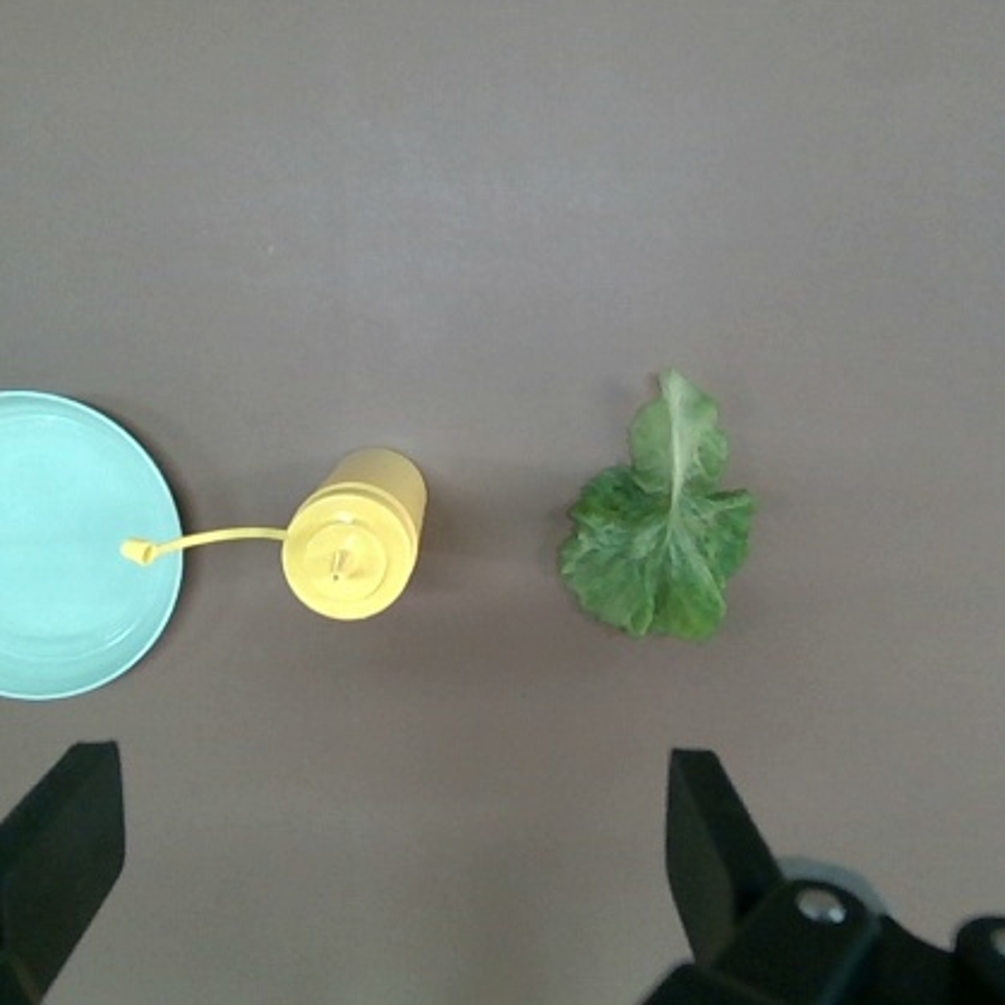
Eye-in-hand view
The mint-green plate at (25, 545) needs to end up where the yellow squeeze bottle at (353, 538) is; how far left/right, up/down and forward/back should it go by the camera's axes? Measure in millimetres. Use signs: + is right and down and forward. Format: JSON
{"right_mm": 235, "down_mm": -25, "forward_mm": -173}
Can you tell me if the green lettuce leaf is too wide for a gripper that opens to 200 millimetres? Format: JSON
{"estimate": false}
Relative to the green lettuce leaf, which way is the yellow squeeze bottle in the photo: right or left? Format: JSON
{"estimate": "left"}
